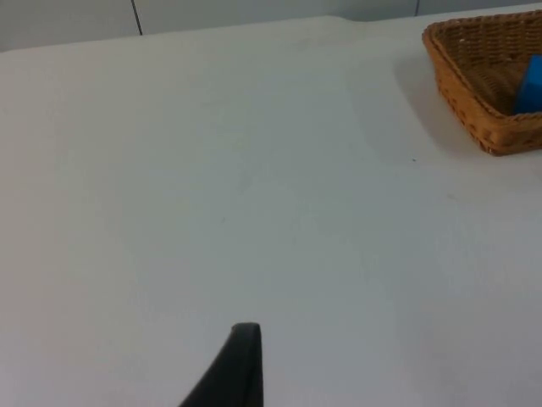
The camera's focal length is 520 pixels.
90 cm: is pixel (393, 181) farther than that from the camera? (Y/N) N
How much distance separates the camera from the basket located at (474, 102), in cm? Roughly 51 cm.
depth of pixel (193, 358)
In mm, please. 406 mm, roughly.
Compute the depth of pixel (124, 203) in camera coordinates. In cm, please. About 52 cm.
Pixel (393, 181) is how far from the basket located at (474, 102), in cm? Roughly 11 cm in a straight line.
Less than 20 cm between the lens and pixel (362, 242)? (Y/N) N
